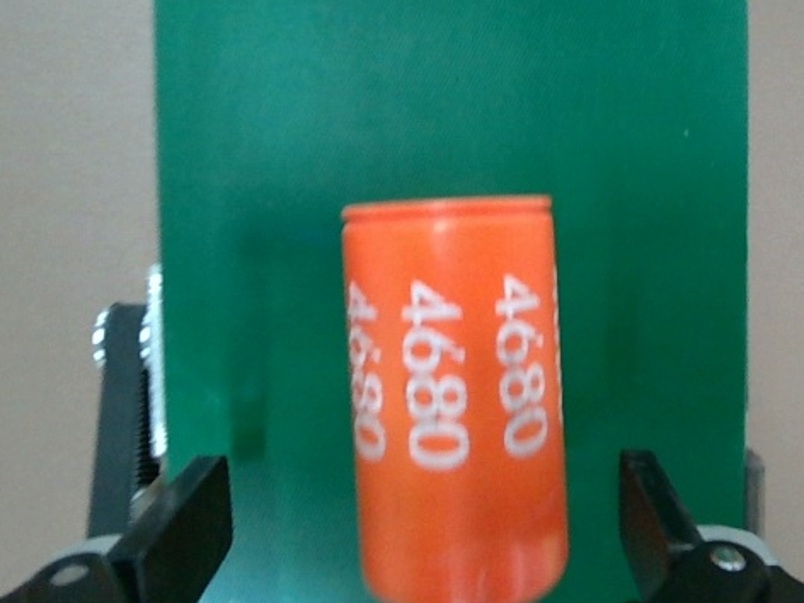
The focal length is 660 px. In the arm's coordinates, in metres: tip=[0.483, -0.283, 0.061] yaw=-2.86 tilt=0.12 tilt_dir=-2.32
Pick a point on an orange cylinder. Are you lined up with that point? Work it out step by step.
Orange cylinder: pixel (457, 399)
Going straight down, the gripper lands at: (429, 468)
Gap right in the picture ≈ 0.005 m
Gap up in the picture ≈ 0.029 m
Picture right, in the arm's axes = (cos(yaw), sin(yaw)) = (cos(-2.86), sin(-2.86)) = (-0.961, -0.278)
Picture up, in the arm's axes = (-sin(yaw), cos(yaw)) = (0.278, -0.961)
Move = gap right · picture right + gap up · picture up = 0.005 · (-0.961, -0.278) + 0.029 · (0.278, -0.961) = (0.003, -0.029) m
New position = tip + move = (0.483, -0.283) + (0.003, -0.029) = (0.486, -0.312) m
Distance to move = √(0.003² + (-0.029)²) = 0.029 m
Lined up (within 0.02 m)? 0.029 ≥ 0.02, so no
